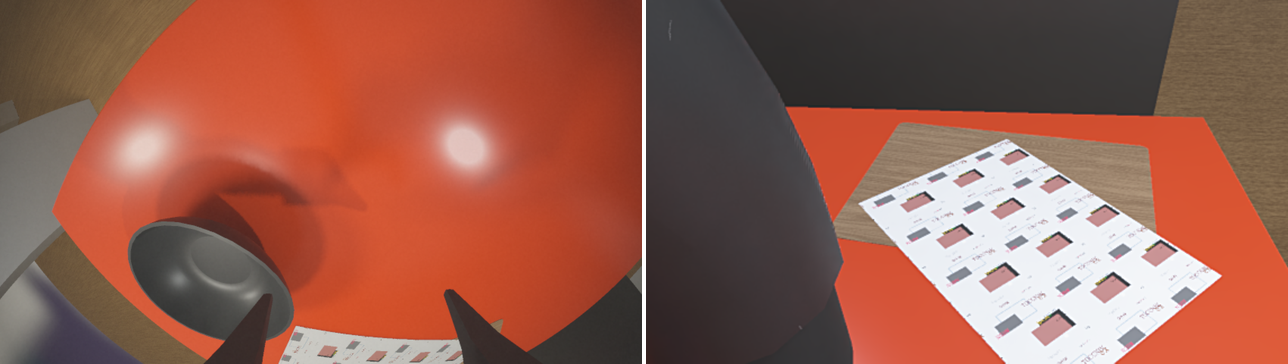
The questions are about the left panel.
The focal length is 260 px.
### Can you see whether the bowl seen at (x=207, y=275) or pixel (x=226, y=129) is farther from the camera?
bowl seen at (x=207, y=275)

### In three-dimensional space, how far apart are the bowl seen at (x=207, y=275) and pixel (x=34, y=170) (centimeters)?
118.5

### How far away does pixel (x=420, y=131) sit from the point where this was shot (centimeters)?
15.2

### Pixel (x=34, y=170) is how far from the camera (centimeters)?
59.3

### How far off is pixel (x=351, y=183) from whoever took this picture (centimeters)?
17.0

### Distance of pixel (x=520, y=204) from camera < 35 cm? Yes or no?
Yes.

